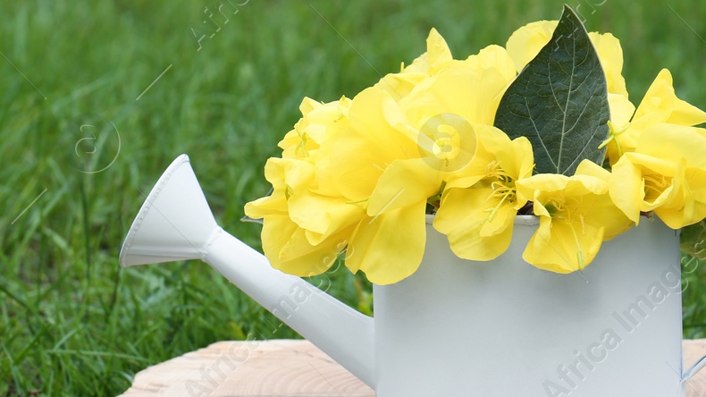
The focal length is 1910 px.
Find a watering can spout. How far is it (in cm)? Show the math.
Position in the image: (244, 269)
Edge pixels: (147, 203), (373, 358)
Apparent size = sqrt((373 - 147)**2 + (358 - 203)**2) = 274 px
Real size ~ 11.6 cm
Depth = focal length * real size / apparent size = 1910 * 11.6 / 274 = 80.9 cm
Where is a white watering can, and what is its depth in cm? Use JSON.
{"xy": [481, 333], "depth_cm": 76.3}
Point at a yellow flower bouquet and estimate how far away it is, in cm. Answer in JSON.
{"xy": [498, 162], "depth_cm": 73.9}
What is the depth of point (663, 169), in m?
0.737
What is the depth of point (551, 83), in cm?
74.2
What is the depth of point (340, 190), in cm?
75.0
